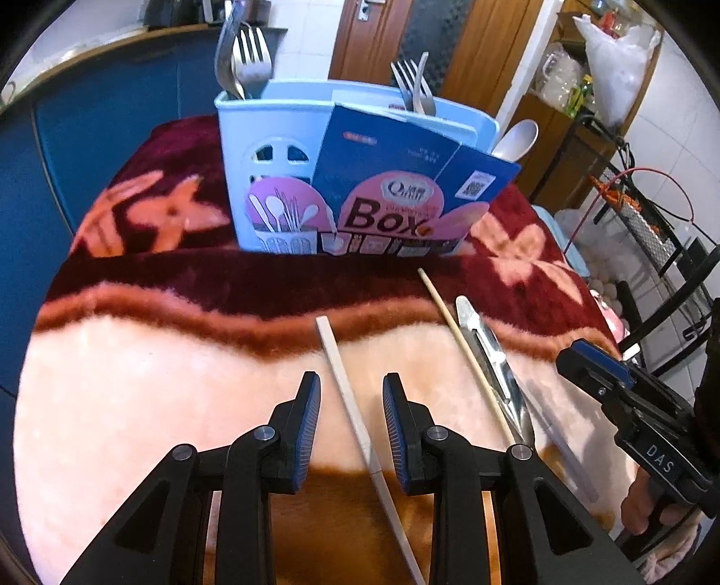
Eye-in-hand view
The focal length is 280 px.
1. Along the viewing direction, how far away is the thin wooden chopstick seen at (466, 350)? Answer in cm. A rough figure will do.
17 cm.
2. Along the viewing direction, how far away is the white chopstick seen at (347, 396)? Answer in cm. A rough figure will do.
14 cm.
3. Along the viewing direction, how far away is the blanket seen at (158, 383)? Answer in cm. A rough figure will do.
12 cm.
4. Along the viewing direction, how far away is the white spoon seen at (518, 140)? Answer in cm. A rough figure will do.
16 cm.
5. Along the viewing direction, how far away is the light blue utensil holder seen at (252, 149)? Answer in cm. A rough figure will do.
12 cm.
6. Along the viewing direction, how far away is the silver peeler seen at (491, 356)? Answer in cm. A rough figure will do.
16 cm.
